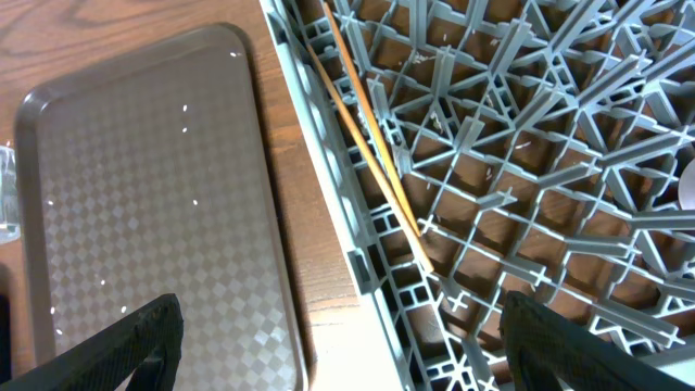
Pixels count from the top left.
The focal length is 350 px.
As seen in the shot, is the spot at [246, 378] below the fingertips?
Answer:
yes
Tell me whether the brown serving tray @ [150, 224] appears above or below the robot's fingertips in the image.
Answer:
above
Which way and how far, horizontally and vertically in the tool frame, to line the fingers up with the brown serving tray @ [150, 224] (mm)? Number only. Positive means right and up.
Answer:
(-210, -115)
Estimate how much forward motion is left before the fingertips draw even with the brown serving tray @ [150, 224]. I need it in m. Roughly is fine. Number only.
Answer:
0.26
